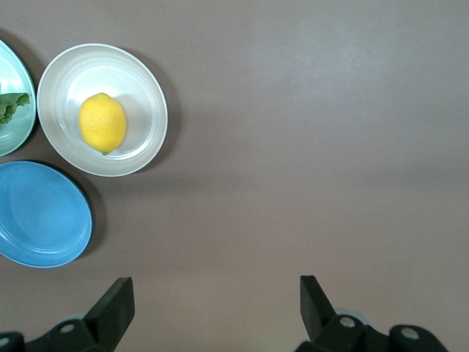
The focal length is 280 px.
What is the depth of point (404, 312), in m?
0.539
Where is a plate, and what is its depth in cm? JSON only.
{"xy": [46, 223], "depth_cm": 49.7}
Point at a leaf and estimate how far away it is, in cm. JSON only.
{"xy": [10, 100], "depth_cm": 43.7}
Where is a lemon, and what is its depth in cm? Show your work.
Location: (101, 116)
Endpoints: (89, 97), (115, 148)
Span in the image = sqrt((115 - 89)^2 + (148 - 97)^2) = 57 px
Real span ≈ 7.9 cm
Depth = focal length * real span / span in the image = 280 * 7.9 / 57 = 38.8 cm
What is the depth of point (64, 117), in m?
0.448
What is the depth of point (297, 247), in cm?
50.8
